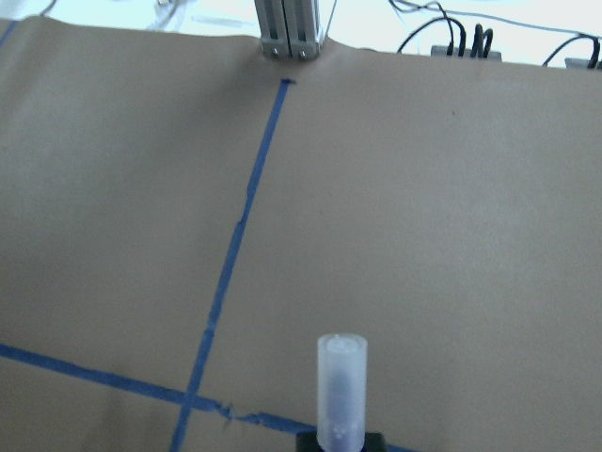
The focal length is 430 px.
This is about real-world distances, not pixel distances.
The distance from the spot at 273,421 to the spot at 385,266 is 6.3 in.
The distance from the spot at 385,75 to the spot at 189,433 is 15.8 in.
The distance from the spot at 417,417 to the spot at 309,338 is 4.0 in.
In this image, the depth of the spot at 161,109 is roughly 19.5 in.
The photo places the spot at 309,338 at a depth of 14.5 in.
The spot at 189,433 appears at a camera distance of 13.5 in.
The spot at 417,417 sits 13.1 in from the camera.
